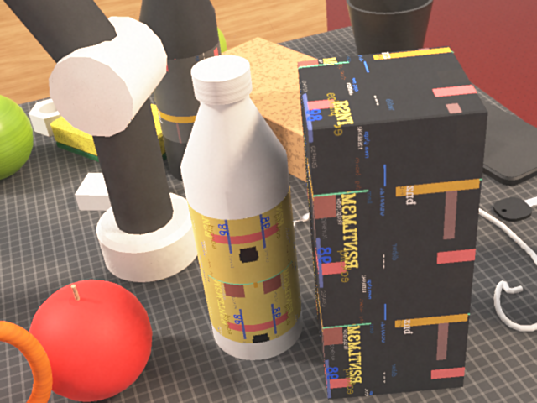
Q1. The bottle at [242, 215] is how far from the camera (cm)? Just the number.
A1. 39.1

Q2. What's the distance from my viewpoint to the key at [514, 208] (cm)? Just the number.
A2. 55.0

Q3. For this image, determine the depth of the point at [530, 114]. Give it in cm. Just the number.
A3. 198.0

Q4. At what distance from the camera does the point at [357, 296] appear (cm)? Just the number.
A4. 37.9

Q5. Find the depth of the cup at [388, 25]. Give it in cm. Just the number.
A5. 70.0

